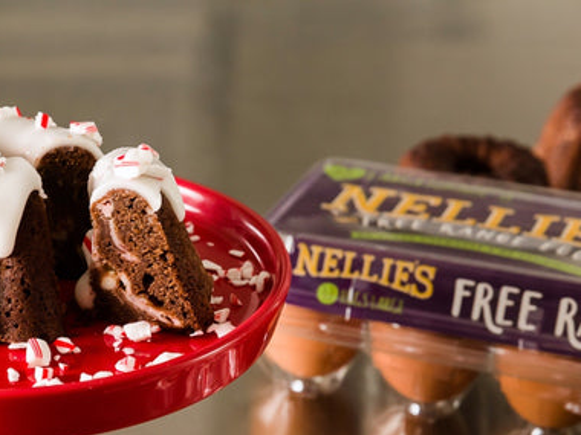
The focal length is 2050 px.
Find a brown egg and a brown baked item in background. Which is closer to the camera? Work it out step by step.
Brown egg: pixel (424, 362), depth ~ 88.3 cm
Brown baked item in background: pixel (479, 159), depth ~ 99.7 cm
Comparison: 88.3 < 99.7
Closer: brown egg
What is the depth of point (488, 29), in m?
1.342
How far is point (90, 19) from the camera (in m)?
1.341
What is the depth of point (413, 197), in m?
0.930
